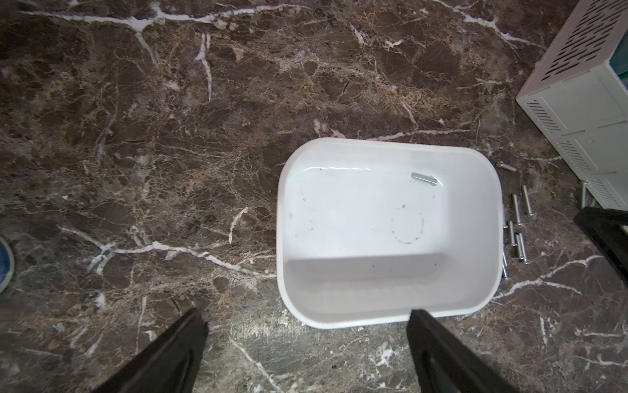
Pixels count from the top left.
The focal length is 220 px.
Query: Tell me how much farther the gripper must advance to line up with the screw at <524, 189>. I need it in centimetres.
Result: Roughly 23.6 centimetres
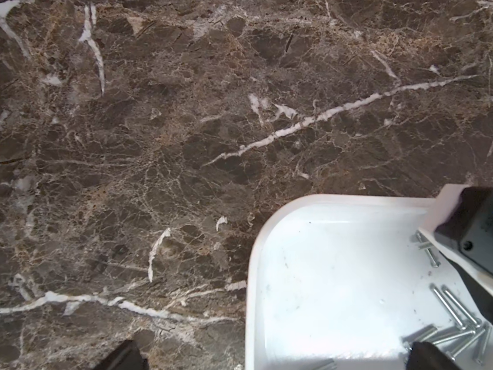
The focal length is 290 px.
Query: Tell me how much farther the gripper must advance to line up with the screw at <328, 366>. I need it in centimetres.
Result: Roughly 9.4 centimetres
